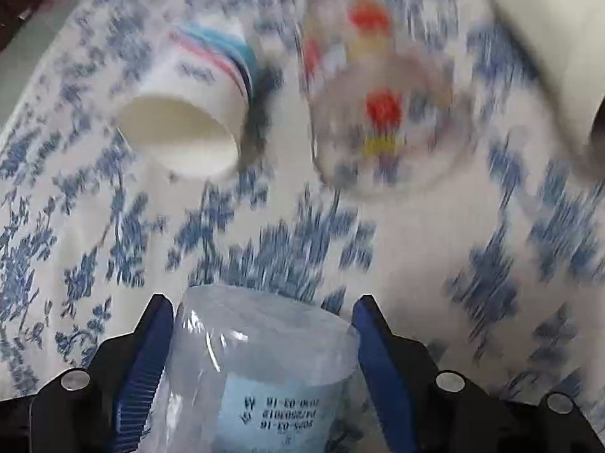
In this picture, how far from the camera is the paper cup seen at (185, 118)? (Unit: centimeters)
Estimated at 19.8 centimeters.
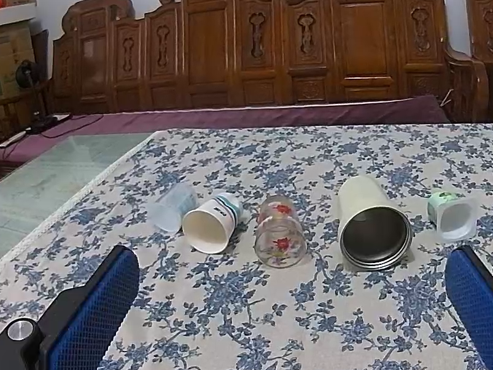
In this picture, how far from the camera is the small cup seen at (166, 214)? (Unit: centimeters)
Estimated at 58.3 centimeters.
